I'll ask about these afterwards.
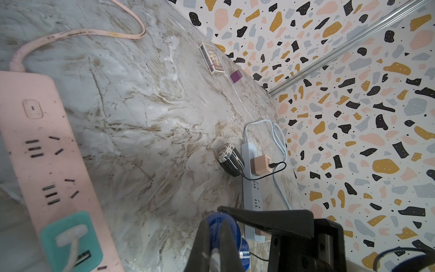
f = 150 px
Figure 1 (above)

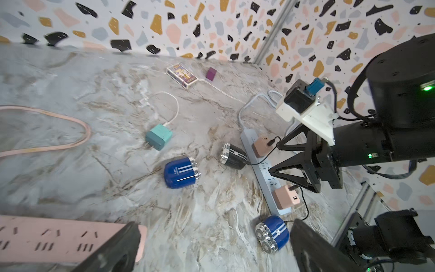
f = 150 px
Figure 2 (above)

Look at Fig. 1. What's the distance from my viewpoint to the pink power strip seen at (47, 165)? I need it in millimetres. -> 137 mm
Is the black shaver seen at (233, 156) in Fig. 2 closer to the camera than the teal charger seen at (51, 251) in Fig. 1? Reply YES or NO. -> NO
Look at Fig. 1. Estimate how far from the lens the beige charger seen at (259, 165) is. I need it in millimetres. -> 378 mm
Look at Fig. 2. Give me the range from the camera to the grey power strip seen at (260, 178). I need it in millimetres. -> 395 mm
